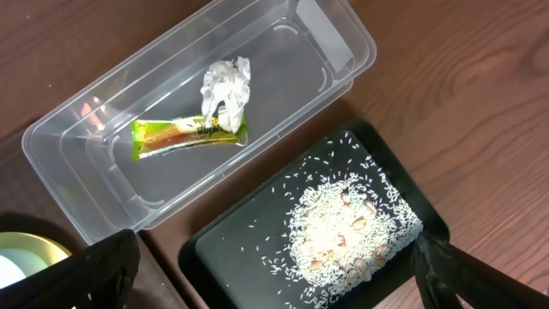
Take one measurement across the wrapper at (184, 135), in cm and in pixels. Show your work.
Actual span ~ 13.1 cm
Edges: (133, 140), (246, 131)
Span in the image = sqrt((246 - 133)**2 + (140 - 131)**2) = 113 px
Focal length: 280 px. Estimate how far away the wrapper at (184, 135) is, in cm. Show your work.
Distance = focal length * actual span / span in the image = 280 * 13.1 / 113 = 32.5 cm
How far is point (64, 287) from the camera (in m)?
0.06
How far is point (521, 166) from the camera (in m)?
0.36
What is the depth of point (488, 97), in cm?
36.3
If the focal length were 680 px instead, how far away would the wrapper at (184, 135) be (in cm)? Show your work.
Distance = focal length * actual span / span in the image = 680 * 13.1 / 113 = 78.8 cm
